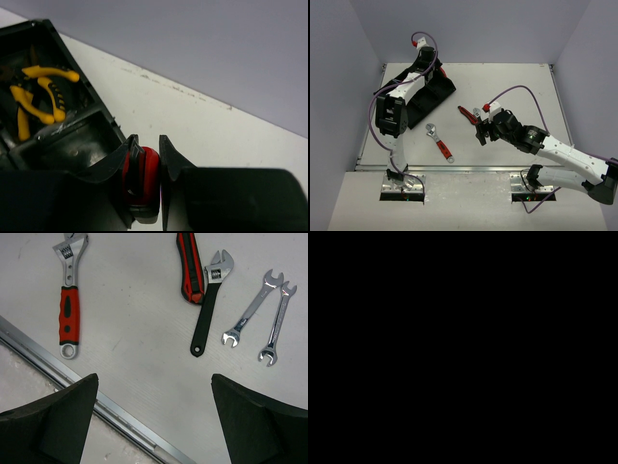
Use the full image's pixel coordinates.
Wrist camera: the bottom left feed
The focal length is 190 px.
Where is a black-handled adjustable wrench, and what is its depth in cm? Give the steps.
Pixel: (209, 300)
Opposite edges: (190, 350), (225, 250)
Size in pixels = √((225 − 190)² + (350 − 250)²) = 106 px
True size ≈ 18.6 cm
Depth = focal length × true size / size in pixels = 190 × 18.6 / 106 = 33.3 cm
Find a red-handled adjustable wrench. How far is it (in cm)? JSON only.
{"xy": [70, 296], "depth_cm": 33.9}
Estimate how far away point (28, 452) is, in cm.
6.9
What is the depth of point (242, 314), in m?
0.33
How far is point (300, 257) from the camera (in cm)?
32.4
